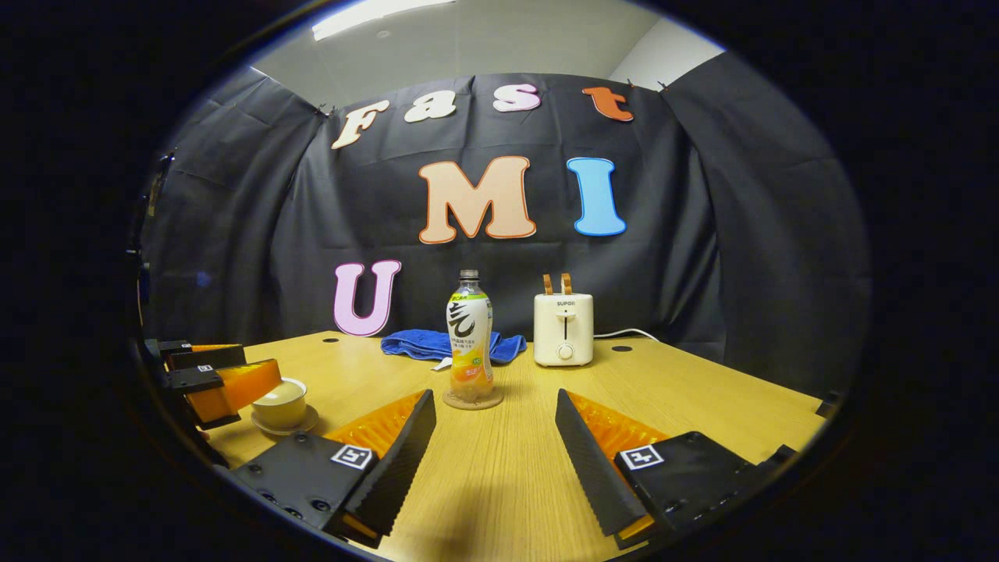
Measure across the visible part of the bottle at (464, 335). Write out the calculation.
True size ≈ 5.5 cm
Opposite edges: (450, 336), (490, 335)
Size in the image = sqrt((490 - 450)^2 + (336 - 335)^2) = 40 px
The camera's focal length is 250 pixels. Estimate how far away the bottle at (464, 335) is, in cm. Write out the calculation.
Depth = focal length * true size / size in the image = 250 * 5.5 / 40 = 34.4 cm
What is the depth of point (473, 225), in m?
0.737
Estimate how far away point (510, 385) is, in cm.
40.6
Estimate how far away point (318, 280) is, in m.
0.815
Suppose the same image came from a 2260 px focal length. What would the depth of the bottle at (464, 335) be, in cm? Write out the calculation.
Depth = focal length * true size / size in the image = 2260 * 5.5 / 40 = 310.8 cm
